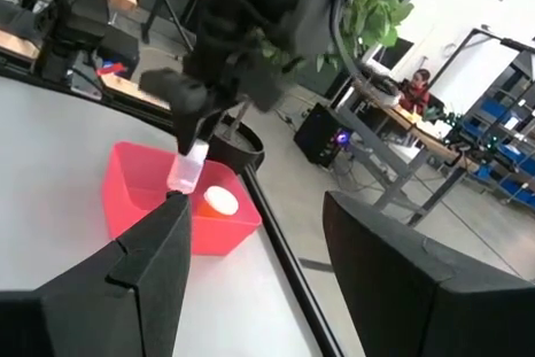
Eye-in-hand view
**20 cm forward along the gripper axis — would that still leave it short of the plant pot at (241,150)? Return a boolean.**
True

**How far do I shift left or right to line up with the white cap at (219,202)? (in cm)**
left 2.6

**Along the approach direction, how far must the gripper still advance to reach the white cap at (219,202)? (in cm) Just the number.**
31.3

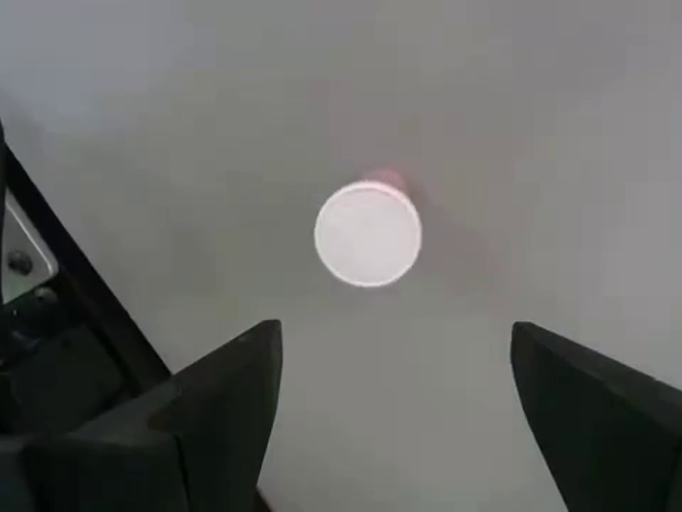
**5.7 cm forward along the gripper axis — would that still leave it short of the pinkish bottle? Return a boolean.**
False

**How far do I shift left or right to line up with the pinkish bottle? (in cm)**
left 0.6

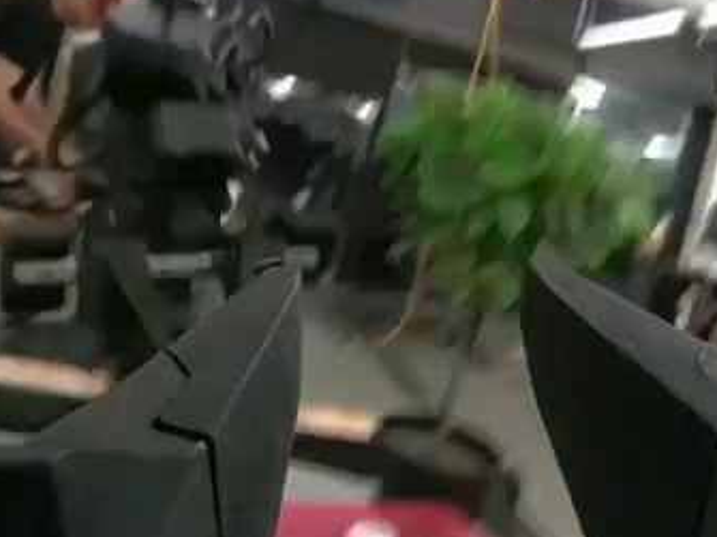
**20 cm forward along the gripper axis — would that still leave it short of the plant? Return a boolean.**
True

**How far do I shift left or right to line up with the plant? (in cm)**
right 9.2

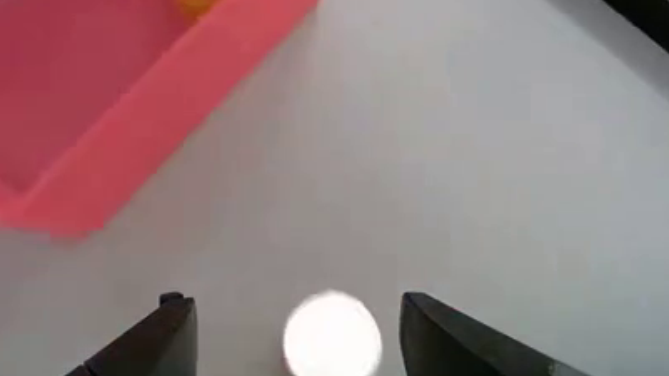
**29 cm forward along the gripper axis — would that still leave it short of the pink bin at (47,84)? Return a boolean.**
False

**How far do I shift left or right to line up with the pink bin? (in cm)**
left 10.2

